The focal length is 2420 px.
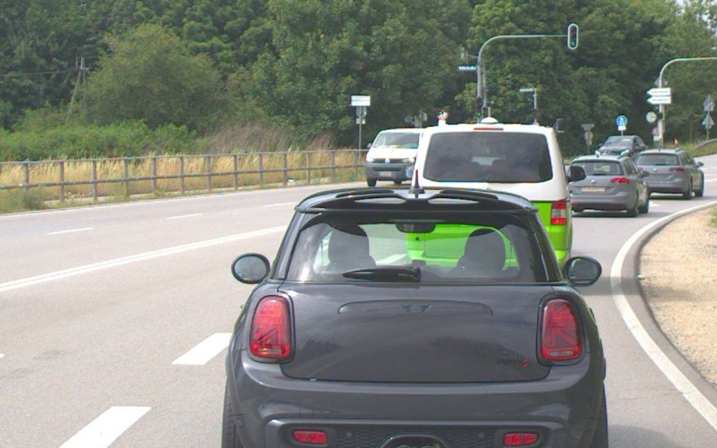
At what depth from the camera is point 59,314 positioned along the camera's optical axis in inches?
907

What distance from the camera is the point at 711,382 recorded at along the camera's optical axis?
1690 cm

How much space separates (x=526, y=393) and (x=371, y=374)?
655mm

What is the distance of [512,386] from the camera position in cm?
1011

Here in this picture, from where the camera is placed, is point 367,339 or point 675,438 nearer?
point 367,339

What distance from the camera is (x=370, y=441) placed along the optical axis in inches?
395

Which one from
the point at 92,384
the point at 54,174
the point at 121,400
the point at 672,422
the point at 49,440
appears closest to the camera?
the point at 49,440

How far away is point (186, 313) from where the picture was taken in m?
23.4

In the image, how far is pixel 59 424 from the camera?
14057mm

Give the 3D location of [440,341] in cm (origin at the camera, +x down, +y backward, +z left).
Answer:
(49, -1022, -35)

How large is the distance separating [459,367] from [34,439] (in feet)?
12.7

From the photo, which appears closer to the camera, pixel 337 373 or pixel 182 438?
pixel 337 373

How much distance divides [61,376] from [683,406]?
14.6ft

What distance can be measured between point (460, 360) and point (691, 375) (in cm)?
765

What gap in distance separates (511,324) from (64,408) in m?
5.59

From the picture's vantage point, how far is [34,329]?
2111 cm

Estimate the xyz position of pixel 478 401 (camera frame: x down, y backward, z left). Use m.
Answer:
(0.74, -10.19, -0.50)

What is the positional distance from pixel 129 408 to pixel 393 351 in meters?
5.05

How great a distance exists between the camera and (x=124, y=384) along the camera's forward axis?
16.5 m

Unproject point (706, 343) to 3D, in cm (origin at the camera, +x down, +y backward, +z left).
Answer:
(105, -2134, -306)

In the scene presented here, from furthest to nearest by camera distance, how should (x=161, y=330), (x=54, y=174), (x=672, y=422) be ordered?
(x=54, y=174) > (x=161, y=330) > (x=672, y=422)

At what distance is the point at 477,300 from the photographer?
10234mm

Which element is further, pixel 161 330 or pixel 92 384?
pixel 161 330
